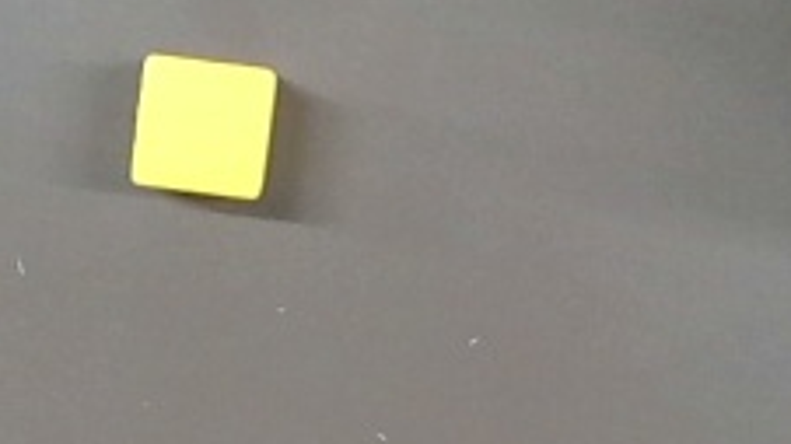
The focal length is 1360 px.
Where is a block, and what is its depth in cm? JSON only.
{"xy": [201, 113], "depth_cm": 51.0}
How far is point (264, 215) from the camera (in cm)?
56.6
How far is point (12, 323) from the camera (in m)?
0.577
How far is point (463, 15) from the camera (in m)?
0.551
